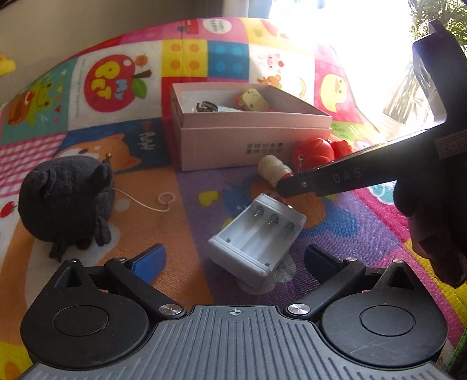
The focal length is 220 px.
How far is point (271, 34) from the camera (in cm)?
45.2
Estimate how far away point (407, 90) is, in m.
1.142
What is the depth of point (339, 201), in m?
0.228
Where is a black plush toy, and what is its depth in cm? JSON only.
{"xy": [67, 202], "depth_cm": 11.9}
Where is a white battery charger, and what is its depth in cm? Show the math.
Location: (257, 240)
Edge pixels: (232, 220), (284, 257)
Size in pixels = √((284 − 232)² + (257 − 220)²) = 64 px
Real size ≈ 4.8 cm
Distance from the camera = focal length × real size / size in pixels = 220 × 4.8 / 64 = 16.5 cm
